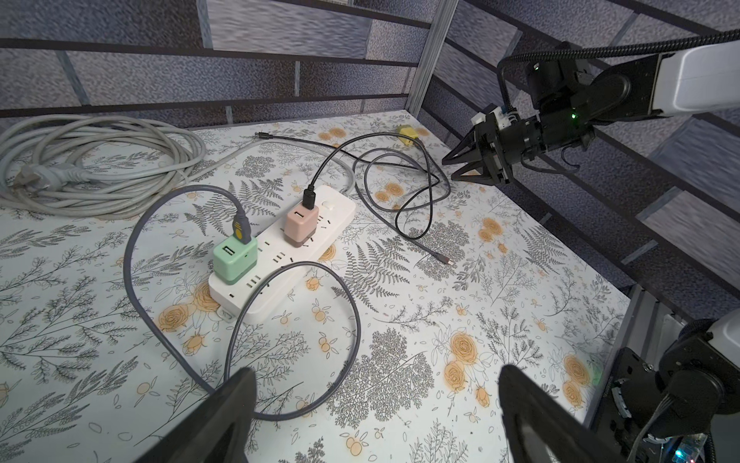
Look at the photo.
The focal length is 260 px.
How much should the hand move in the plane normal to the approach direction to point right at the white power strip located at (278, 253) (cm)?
left 12.1, down 8.7
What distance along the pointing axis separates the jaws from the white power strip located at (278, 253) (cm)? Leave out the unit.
22.2
